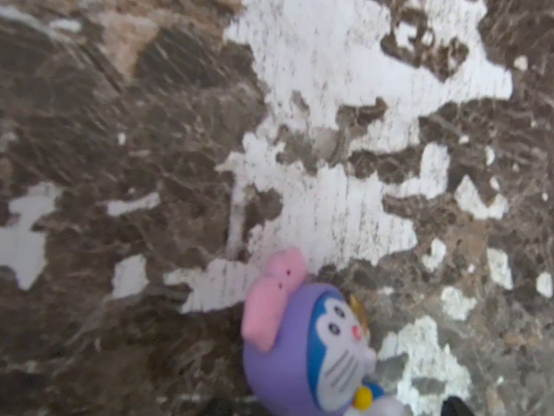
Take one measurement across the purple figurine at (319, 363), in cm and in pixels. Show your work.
True size ≈ 2.6 cm
Endpoints: (265, 407), (365, 327)
Size in pixels = √((365 − 265)² + (407 − 327)²) = 128 px
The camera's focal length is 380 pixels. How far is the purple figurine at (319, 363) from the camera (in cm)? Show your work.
Distance from the camera = focal length × true size / size in pixels = 380 × 2.6 / 128 = 7.7 cm
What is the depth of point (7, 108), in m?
0.084
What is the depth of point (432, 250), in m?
0.119
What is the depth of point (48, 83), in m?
0.086
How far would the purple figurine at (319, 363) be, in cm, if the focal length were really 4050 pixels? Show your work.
Distance from the camera = focal length × true size / size in pixels = 4050 × 2.6 / 128 = 82.3 cm
